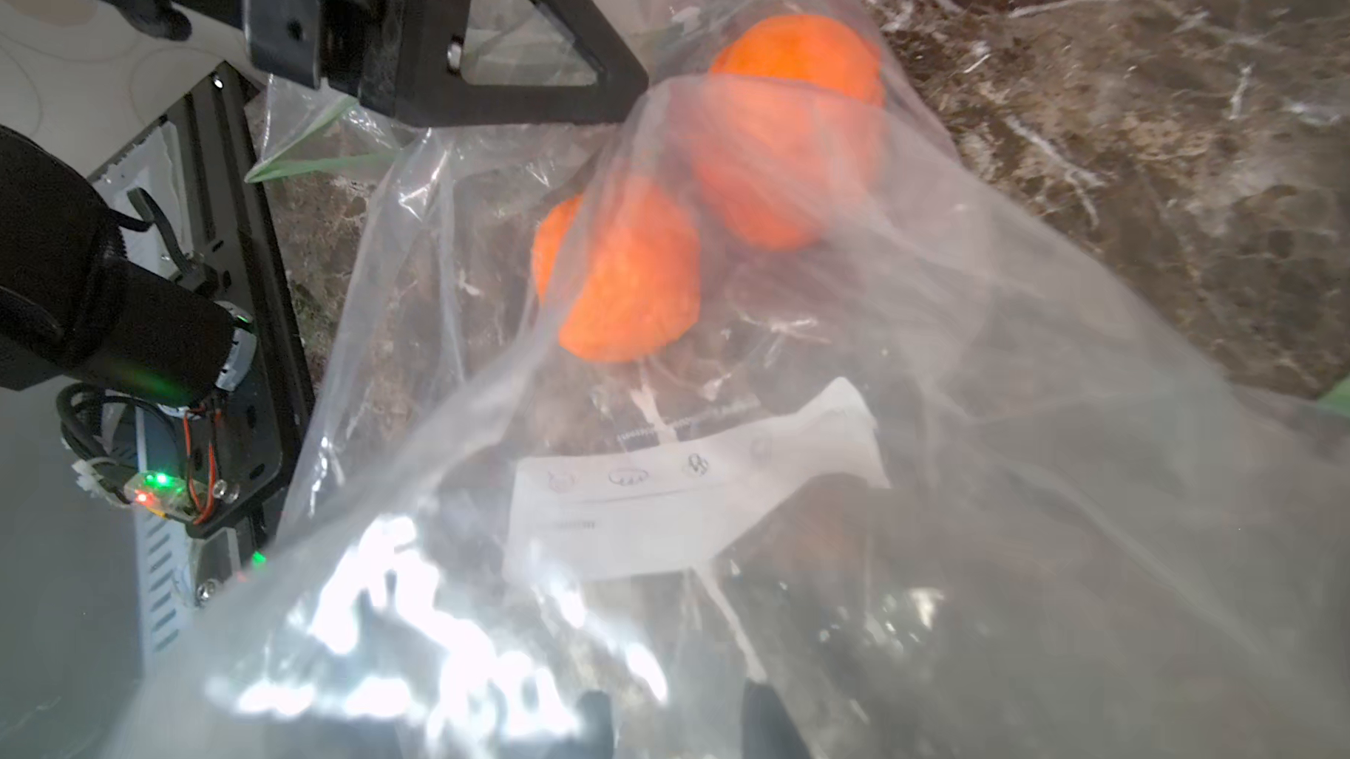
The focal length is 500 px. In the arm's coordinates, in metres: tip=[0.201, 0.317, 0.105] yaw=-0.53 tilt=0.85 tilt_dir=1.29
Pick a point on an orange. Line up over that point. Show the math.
Orange: pixel (636, 307)
Where the gripper would land: (748, 674)
Offset right in the picture ~ -0.027 m
Offset up in the picture ~ 0.113 m
Picture right, in the arm's axes = (cos(yaw), sin(yaw)) = (cos(-0.53), sin(-0.53)) = (0.863, -0.506)
Picture up, in the arm's axes = (-sin(yaw), cos(yaw)) = (0.506, 0.863)
Move = offset right * picture right + offset up * picture up = -0.027 * (0.863, -0.506) + 0.113 * (0.506, 0.863) = (0.034, 0.111) m
Goal = tip + move = (0.201, 0.317) + (0.034, 0.111) = (0.235, 0.428) m
Length of the move = sqrt(0.034**2 + 0.111**2) = 0.116 m
Lined up before the move (within 0.02 m)? 0.116 >= 0.02, so no
